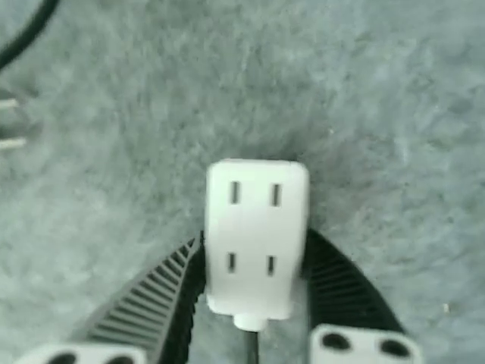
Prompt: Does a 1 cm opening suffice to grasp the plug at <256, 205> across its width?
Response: Nope

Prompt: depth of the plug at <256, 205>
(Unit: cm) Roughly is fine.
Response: 10 cm

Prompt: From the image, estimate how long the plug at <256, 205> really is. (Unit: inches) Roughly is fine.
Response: 2 in

